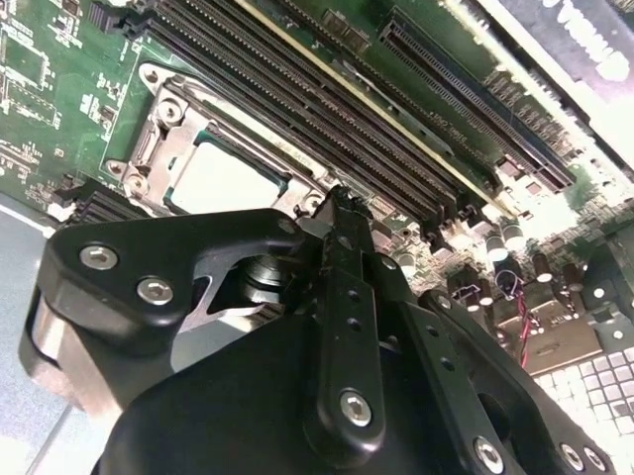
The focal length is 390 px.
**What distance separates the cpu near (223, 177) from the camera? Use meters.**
0.168 meters

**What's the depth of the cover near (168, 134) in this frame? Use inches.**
6.2 inches

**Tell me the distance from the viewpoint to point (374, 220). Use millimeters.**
182 millimeters

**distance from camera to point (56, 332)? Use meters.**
0.070 meters

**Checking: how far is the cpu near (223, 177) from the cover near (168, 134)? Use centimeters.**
2.7 centimeters

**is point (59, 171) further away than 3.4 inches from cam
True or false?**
True

